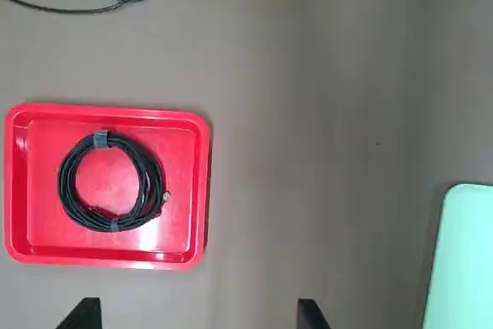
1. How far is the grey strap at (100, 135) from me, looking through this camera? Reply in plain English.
Looks like 0.55 meters.
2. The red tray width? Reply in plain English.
Just about 0.34 meters.
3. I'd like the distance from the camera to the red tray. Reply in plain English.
The red tray sits about 0.57 meters away.
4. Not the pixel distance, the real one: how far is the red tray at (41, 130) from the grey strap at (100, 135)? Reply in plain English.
My estimate is 0.12 meters.
